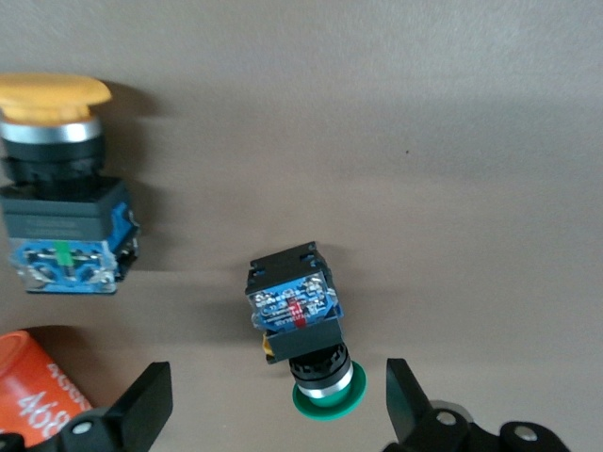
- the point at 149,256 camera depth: 6.6 in
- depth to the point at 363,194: 6.4 in
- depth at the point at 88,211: 5.1 in
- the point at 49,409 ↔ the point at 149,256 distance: 3.2 in
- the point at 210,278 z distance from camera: 6.9 in
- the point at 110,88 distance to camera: 5.4 in
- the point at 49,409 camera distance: 6.5 in
